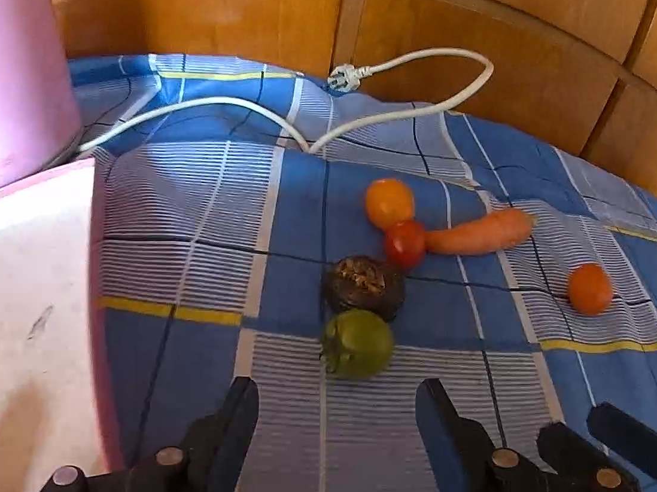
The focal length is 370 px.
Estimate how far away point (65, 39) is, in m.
0.277
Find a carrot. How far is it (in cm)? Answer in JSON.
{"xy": [483, 231], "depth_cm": 23.9}
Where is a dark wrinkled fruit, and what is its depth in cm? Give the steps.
Location: (363, 286)
Endpoints: (322, 279), (405, 293)
Size in the image = sqrt((405 - 322)^2 + (293 - 279)^2) = 84 px
Real size ≈ 4.4 cm
Depth = focal length * real size / size in the image = 370 * 4.4 / 84 = 19.4 cm
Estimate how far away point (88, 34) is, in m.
0.283
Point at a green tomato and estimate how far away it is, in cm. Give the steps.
Location: (357, 345)
Endpoints: (355, 380), (362, 309)
Size in the image = sqrt((362 - 355)^2 + (380 - 309)^2) = 71 px
Real size ≈ 3.2 cm
Depth = focal length * real size / size in the image = 370 * 3.2 / 71 = 16.7 cm
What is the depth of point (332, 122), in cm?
32.9
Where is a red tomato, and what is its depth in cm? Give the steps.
Location: (405, 243)
Endpoints: (405, 221), (405, 270)
Size in the image = 270 - 221 = 49 px
Real size ≈ 3.0 cm
Depth = focal length * real size / size in the image = 370 * 3.0 / 49 = 22.7 cm
